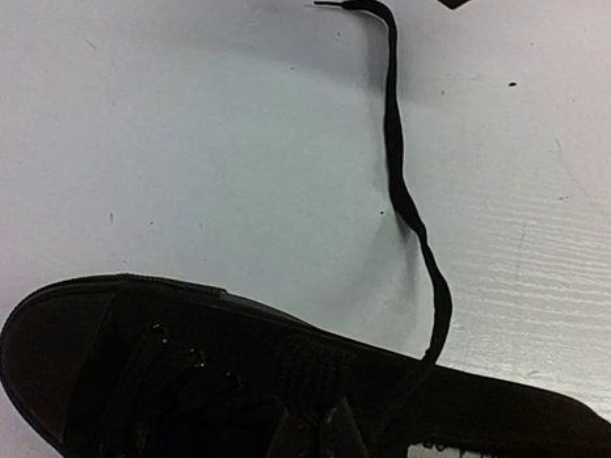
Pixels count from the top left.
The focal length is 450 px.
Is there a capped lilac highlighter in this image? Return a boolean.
false

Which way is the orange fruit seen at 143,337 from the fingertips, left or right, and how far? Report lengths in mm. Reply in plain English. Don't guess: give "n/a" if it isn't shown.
n/a

Can you see a shoe? Return a boolean.
true

